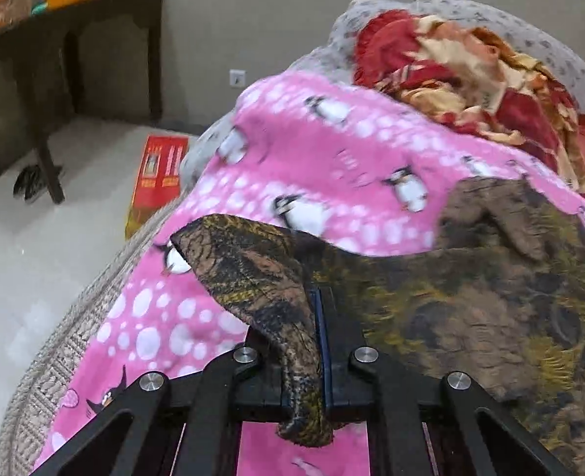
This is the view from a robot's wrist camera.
Q1. How far does the spot at pixel (337, 41) lie from the point of view of this shot?
A1. 781 mm

Q2. Looking at this photo, is the spot at pixel (372, 67) or the spot at pixel (439, 317) farther from where the picture was taken?
A2. the spot at pixel (372, 67)

Q3. Farther one, the spot at pixel (137, 49) or the spot at pixel (305, 139)?
A3. the spot at pixel (137, 49)

Q4. what depth is the spot at pixel (105, 131) at
A4. 1510 mm

Q5. How far from the camera would you say the spot at pixel (123, 151) is?
A5. 1397 mm

Q6. How far apart, point to point, are the spot at pixel (105, 131) and the spot at pixel (305, 139)?
A6. 1766 mm

